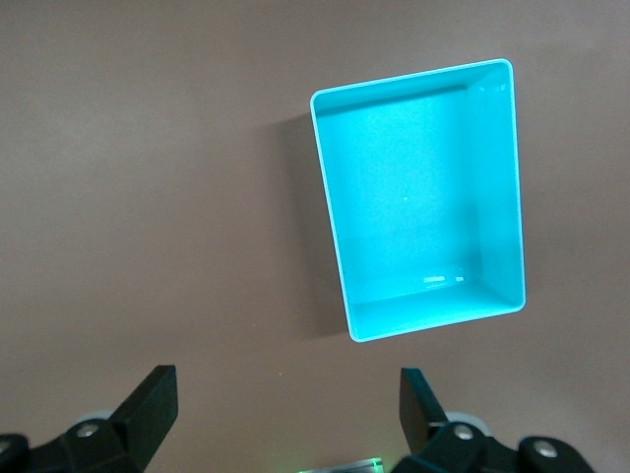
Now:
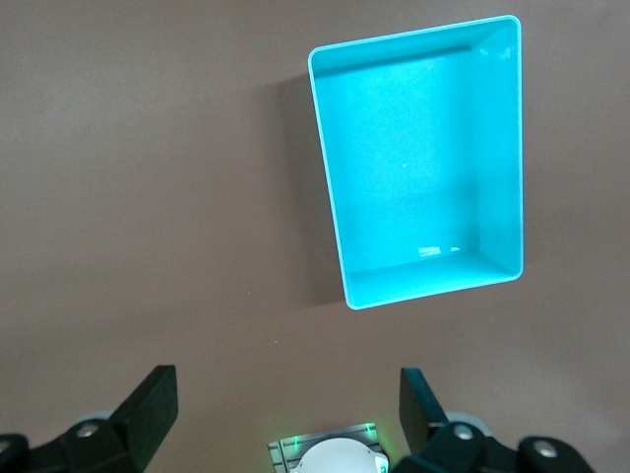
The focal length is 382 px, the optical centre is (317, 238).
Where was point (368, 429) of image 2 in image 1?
[374, 464]
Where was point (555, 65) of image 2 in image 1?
[548, 102]
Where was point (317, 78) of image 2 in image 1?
[319, 117]
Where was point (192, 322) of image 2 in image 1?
[197, 354]
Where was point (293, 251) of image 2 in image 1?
[297, 283]
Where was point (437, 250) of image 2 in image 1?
[442, 280]
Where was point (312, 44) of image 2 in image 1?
[314, 88]
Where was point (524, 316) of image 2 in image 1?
[529, 347]
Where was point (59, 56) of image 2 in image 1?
[76, 100]
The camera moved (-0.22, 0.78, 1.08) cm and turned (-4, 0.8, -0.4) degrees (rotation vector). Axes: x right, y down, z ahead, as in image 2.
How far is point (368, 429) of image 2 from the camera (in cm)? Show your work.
Same point in image 1: (374, 464)
Lens distortion: small
With the camera's turn undone = (374, 464) rotated by (4, -0.8, 0.4) degrees = (365, 429)
Parallax in x = 365 − 368 = -3 px, too small to triangulate
Depth ≈ 66.9 cm
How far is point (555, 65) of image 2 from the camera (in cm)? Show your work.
Same point in image 1: (548, 102)
Lens distortion: small
With the camera's turn undone = (548, 102) rotated by (4, -0.8, 0.4) degrees = (548, 74)
Parallax in y = 74 − 65 = 9 px, too small to triangulate
Depth ≈ 52.9 cm
